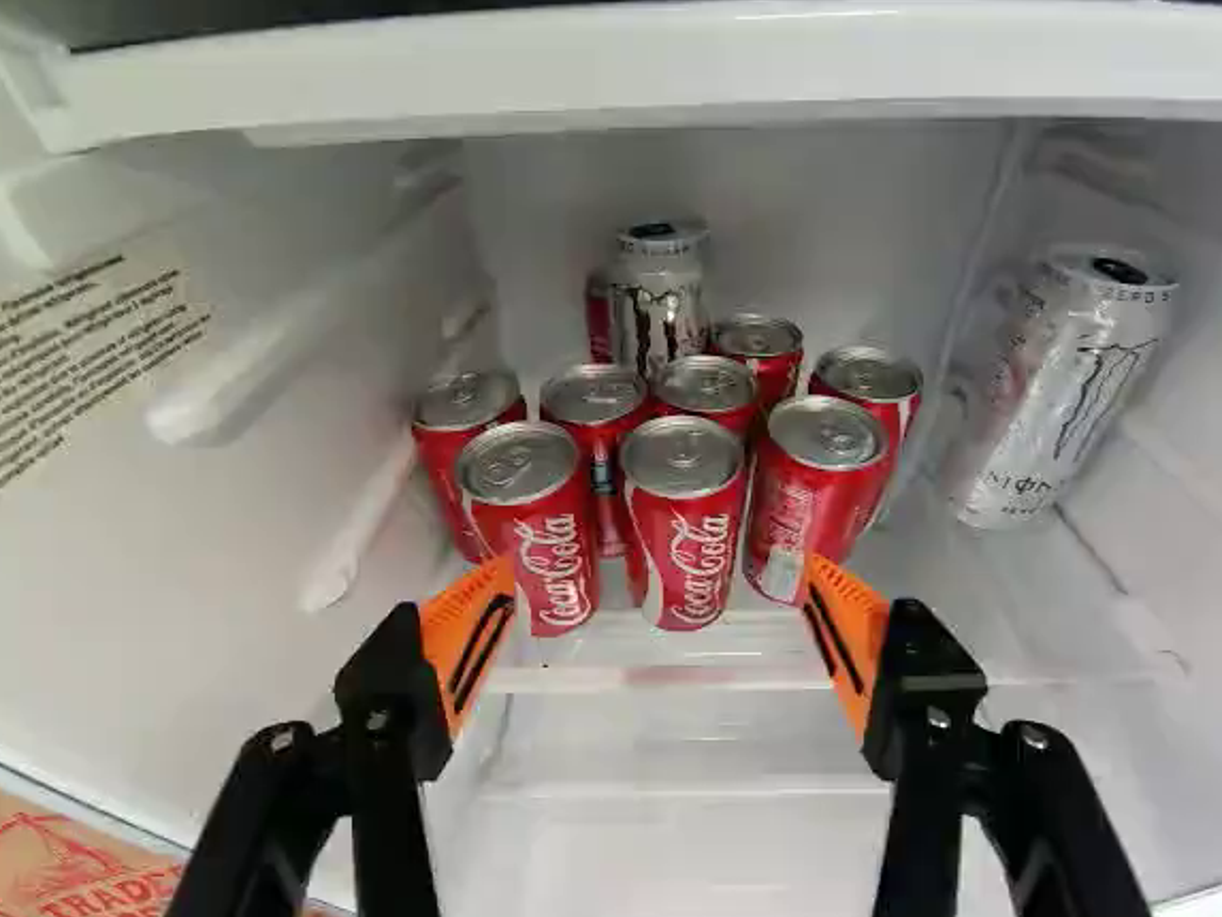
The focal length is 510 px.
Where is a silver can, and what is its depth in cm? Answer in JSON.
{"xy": [1086, 327], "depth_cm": 22.8}
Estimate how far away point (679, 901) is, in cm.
46.8
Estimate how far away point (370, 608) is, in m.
0.230
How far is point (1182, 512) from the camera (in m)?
0.245
